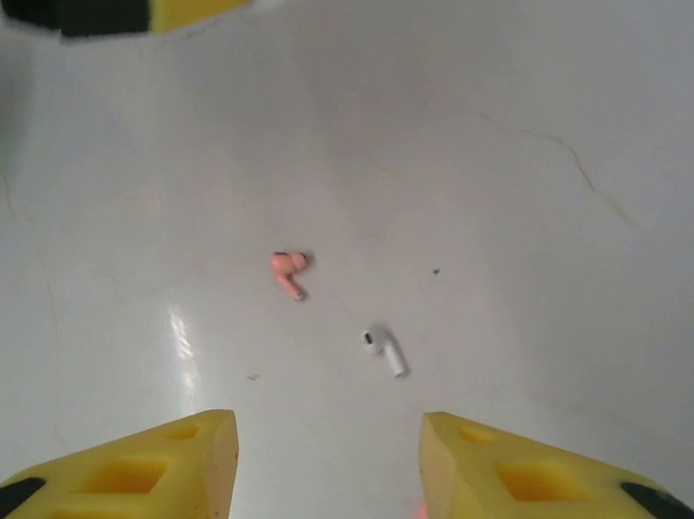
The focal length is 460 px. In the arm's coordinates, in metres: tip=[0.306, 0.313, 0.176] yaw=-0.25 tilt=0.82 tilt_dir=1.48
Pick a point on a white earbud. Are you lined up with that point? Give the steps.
White earbud: pixel (377, 339)
Going straight down, the gripper lands at: (378, 430)
Gap right in the picture ≈ 0.001 m
Gap up in the picture ≈ 0.050 m
Picture right, in the arm's axes = (cos(yaw), sin(yaw)) = (cos(-0.25), sin(-0.25)) = (0.969, -0.247)
Picture up, in the arm's axes = (-sin(yaw), cos(yaw)) = (0.247, 0.969)
Move = gap right * picture right + gap up * picture up = 0.001 * (0.969, -0.247) + 0.050 * (0.247, 0.969) = (0.013, 0.048) m
New position = tip + move = (0.306, 0.313) + (0.013, 0.048) = (0.319, 0.361) m
Distance to move = sqrt(0.013^2 + 0.048^2) = 0.050 m
Lined up (within 0.02 m)? 0.050 >= 0.02, so no
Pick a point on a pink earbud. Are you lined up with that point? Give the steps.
Pink earbud: pixel (286, 264)
Going straight down, the gripper lands at: (378, 430)
Gap right in the picture ≈ -0.051 m
Gap up in the picture ≈ 0.095 m
Picture right, in the arm's axes = (cos(yaw), sin(yaw)) = (cos(-0.25), sin(-0.25)) = (0.969, -0.247)
Picture up, in the arm's axes = (-sin(yaw), cos(yaw)) = (0.247, 0.969)
Move = gap right * picture right + gap up * picture up = -0.051 * (0.969, -0.247) + 0.095 * (0.247, 0.969) = (-0.026, 0.105) m
New position = tip + move = (0.306, 0.313) + (-0.026, 0.105) = (0.280, 0.418) m
Distance to move = sqrt((-0.026)^2 + 0.105^2) = 0.108 m
Lined up (within 0.02 m)? 0.108 >= 0.02, so no
